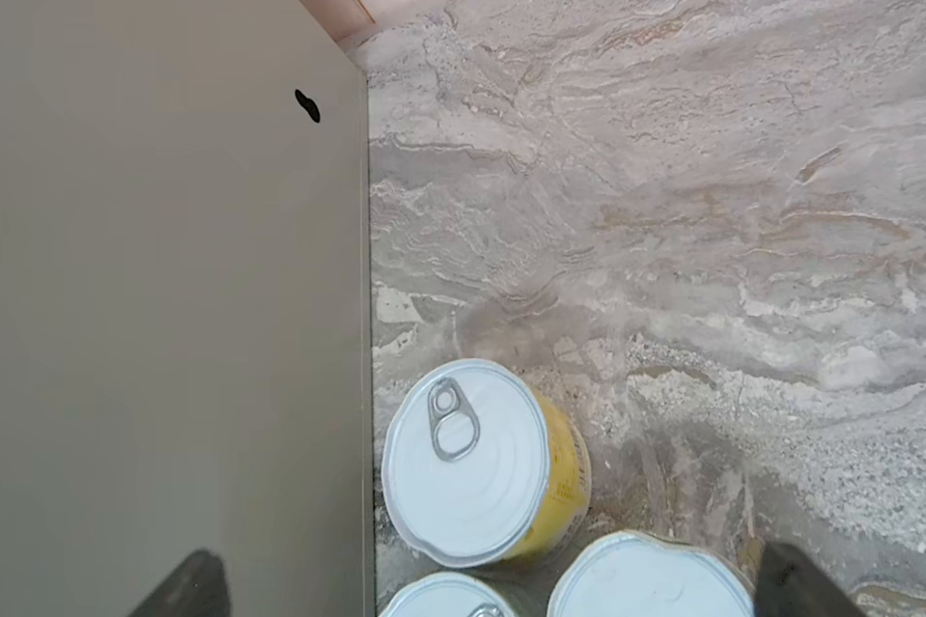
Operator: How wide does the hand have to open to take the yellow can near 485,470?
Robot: I'd estimate 8.5 cm.
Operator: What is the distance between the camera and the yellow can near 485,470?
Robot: Roughly 25.7 cm.
